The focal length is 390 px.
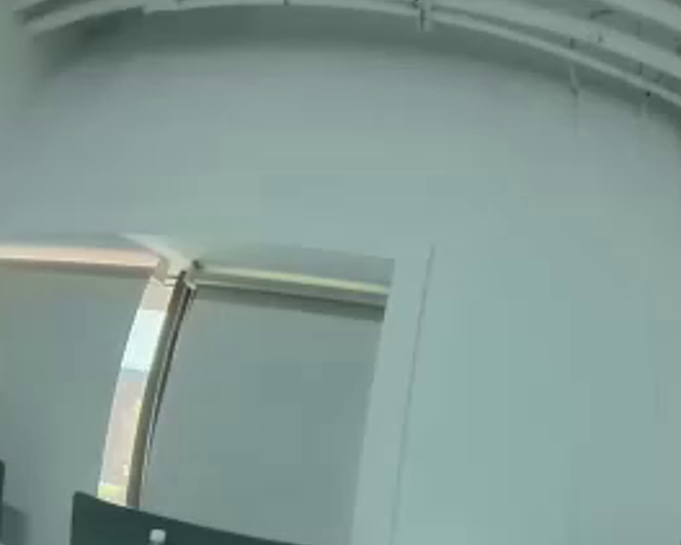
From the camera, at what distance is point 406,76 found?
159.6 cm

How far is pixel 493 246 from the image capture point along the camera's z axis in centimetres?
115.6

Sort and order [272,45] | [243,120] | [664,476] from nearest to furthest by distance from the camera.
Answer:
[664,476] → [243,120] → [272,45]

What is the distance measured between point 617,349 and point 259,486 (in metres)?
1.16

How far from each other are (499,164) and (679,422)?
42.26 inches

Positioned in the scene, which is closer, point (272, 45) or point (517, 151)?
point (517, 151)

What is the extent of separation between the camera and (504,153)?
1.34m

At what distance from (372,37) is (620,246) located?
1.40m

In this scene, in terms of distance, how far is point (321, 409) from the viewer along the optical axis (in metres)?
1.17

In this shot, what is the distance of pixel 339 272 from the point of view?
4.268 feet

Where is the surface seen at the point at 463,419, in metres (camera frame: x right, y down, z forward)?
(0.298, 0.375, 0.923)

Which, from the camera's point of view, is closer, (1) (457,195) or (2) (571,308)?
(2) (571,308)

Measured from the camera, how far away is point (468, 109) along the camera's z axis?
1467mm

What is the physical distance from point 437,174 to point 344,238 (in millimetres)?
387

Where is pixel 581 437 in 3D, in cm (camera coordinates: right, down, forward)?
(62.6, 43.4, 83.5)

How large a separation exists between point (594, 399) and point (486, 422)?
1.097 ft

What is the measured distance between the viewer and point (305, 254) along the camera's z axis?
1.26 metres

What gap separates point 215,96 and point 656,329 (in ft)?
6.11

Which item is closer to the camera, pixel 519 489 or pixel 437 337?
pixel 519 489

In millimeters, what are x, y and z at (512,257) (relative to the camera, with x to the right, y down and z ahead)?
(508, -65, 1130)

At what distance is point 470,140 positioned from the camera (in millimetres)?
1383

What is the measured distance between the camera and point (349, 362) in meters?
1.23

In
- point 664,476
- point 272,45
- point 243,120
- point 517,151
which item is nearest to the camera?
point 664,476
